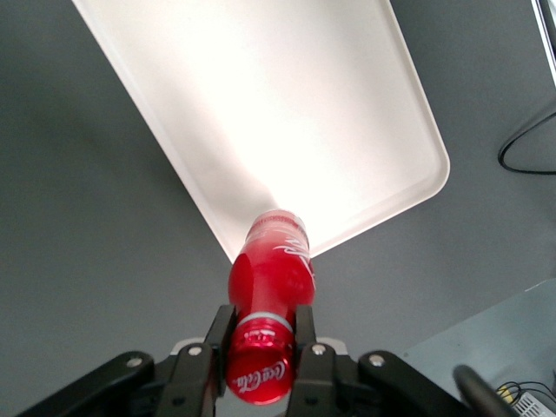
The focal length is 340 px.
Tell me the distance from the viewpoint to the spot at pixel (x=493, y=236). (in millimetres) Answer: about 410 mm
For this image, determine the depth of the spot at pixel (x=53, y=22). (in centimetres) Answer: about 30.8 cm
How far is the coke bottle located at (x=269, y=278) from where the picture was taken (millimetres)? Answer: about 160 mm
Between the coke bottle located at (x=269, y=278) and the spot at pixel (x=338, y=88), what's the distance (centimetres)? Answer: about 25.2 cm
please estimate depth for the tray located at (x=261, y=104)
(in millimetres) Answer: about 343 mm
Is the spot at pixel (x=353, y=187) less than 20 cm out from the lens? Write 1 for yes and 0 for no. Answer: 0
